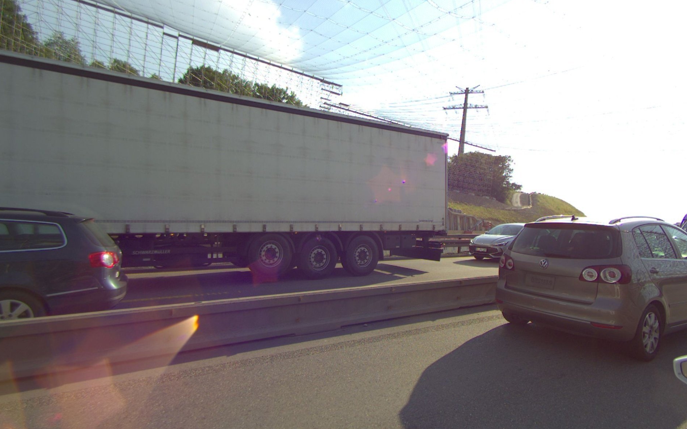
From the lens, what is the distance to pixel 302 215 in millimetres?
8573

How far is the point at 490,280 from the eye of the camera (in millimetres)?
4187

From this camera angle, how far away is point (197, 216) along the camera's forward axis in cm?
738

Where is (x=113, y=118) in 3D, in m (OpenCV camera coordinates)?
(-4.23, -1.70, 6.61)

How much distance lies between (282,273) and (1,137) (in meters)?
5.76

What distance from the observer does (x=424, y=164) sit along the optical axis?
35.0ft

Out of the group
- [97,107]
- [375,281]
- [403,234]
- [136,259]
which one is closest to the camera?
[136,259]

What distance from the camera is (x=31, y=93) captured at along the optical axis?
19.8ft

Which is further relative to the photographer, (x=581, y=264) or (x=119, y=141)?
(x=119, y=141)

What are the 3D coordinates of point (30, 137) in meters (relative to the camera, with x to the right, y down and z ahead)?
(-5.22, -1.23, 5.99)

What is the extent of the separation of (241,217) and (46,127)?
11.9ft

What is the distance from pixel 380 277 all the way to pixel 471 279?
4.70m

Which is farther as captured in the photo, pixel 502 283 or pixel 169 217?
pixel 169 217

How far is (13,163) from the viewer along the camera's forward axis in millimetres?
5876

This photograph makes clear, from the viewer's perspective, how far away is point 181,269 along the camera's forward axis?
31.0 ft

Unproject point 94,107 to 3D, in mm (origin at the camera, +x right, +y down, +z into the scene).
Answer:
(-4465, -1851, 6442)

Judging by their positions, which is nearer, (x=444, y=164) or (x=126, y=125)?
(x=126, y=125)

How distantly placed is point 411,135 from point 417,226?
8.37ft

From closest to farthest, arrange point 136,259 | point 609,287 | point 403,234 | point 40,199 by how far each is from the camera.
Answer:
point 609,287 < point 136,259 < point 40,199 < point 403,234

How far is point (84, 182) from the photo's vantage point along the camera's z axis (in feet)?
20.9

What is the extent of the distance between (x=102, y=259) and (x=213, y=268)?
563cm

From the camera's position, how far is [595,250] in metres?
3.67

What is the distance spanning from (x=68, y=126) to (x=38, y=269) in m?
3.38
